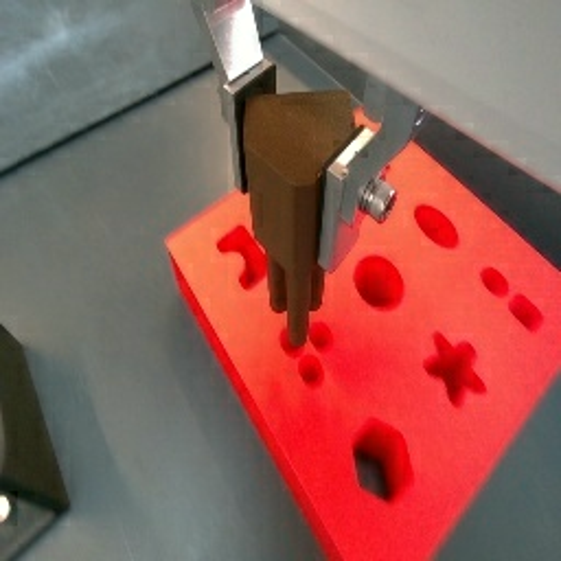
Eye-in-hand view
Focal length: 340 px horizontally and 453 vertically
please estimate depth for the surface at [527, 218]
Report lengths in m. Somewhere near 0.316 m.
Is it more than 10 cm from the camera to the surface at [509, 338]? Yes
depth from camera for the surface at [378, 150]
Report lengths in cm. 10.4 cm, roughly.
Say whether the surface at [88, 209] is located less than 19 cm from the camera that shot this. No
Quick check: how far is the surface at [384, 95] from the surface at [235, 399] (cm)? Around 20.9 cm, point to point.
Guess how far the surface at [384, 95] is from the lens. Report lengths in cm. It's roughly 9.4 cm from the lens.
